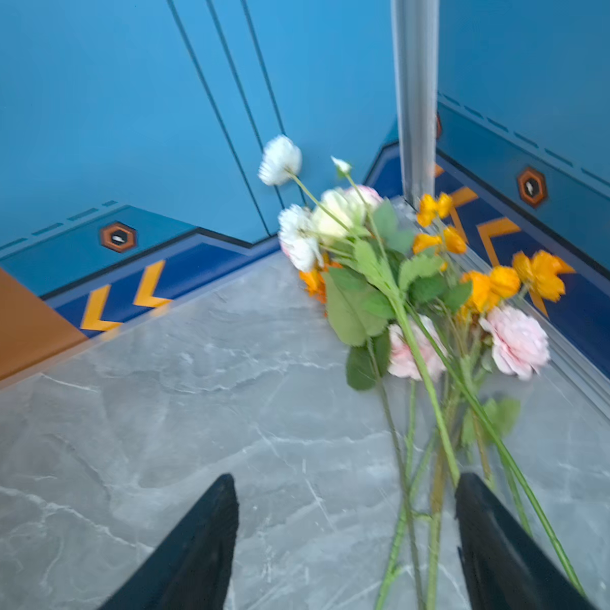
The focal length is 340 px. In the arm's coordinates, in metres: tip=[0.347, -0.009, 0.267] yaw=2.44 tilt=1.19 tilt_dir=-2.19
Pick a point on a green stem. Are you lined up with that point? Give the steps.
Green stem: at (451, 371)
Going straight down, the gripper lands at: (404, 570)
Error right in the picture ≈ 0.064 m
Error up in the picture ≈ 0.139 m
Picture right, in the arm's axes = (cos(yaw), sin(yaw)) = (cos(2.44), sin(2.44)) = (-0.764, 0.645)
Picture up, in the arm's axes = (-sin(yaw), cos(yaw)) = (-0.645, -0.764)
Move = error right × picture right + error up × picture up = 0.064 × (-0.764, 0.645) + 0.139 × (-0.645, -0.764) = (-0.139, -0.065) m
Goal = tip + move = (0.347, -0.009) + (-0.139, -0.065) = (0.208, -0.074) m
Distance to move = √((-0.139)² + (-0.065)²) = 0.153 m
Lined up (within 0.02 m)? 0.153 ≥ 0.02, so no
